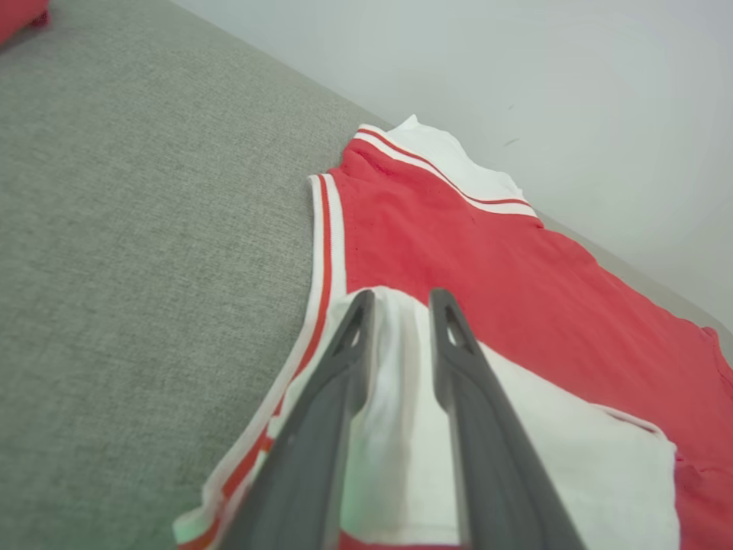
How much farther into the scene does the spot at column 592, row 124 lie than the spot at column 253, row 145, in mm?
251 mm.

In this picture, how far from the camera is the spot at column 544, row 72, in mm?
411 mm.

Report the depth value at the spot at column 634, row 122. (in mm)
438 mm.

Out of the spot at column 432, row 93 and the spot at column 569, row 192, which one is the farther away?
The spot at column 569, row 192.

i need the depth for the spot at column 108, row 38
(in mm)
192 mm.

